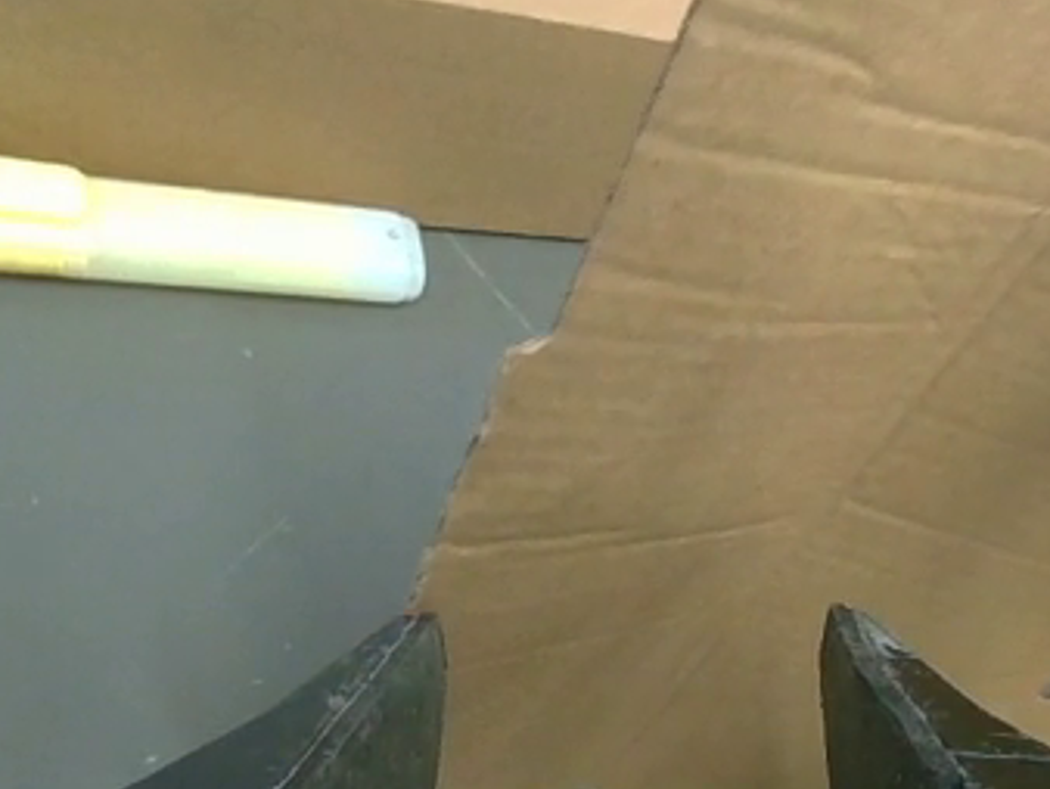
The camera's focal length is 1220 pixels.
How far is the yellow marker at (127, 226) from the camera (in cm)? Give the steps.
Real size: about 2.2 cm
Endpoints: (122, 284), (131, 182)
Apparent size = sqrt((131 - 122)^2 + (284 - 182)^2) = 102 px
Depth = focal length * real size / apparent size = 1220 * 2.2 / 102 = 26.3 cm
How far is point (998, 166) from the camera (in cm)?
14.0
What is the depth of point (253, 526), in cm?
24.1
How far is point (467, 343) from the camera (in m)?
0.290
